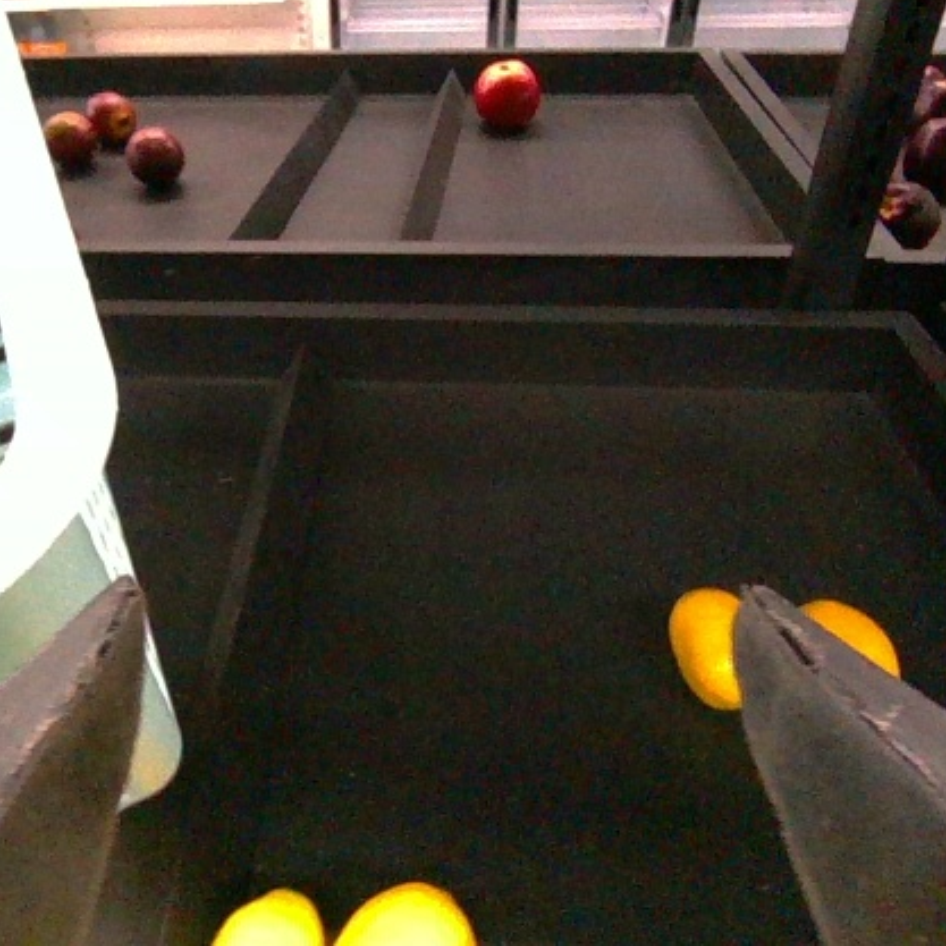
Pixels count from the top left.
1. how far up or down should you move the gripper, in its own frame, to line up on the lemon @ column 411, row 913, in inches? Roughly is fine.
down: 14 inches
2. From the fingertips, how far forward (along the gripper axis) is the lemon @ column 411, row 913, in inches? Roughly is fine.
around 7 inches
